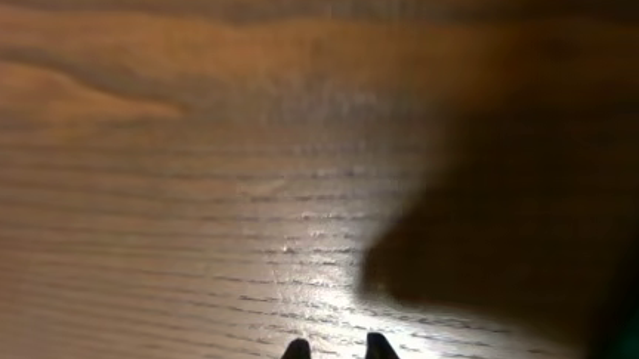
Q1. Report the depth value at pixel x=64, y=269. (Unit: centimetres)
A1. 14.1 centimetres.

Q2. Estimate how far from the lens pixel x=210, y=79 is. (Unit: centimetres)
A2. 11.4 centimetres.

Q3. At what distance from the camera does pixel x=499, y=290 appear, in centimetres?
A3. 9.9 centimetres.

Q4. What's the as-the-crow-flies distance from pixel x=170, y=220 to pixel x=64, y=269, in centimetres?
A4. 4.3 centimetres.

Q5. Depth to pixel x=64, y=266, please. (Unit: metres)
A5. 0.141 metres.

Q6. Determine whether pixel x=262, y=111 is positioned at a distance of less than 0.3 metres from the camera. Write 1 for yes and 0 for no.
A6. 1

